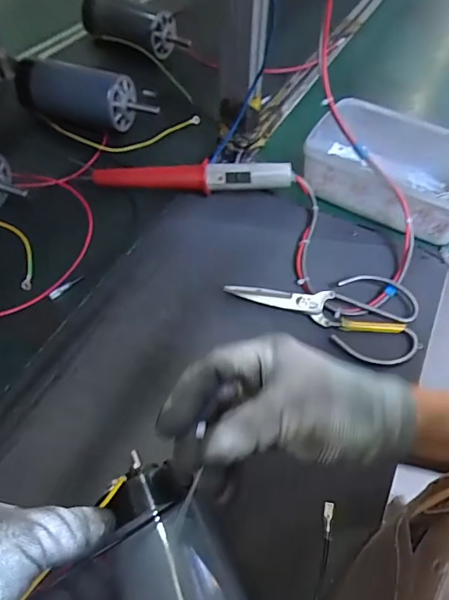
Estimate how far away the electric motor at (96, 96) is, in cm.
64.2
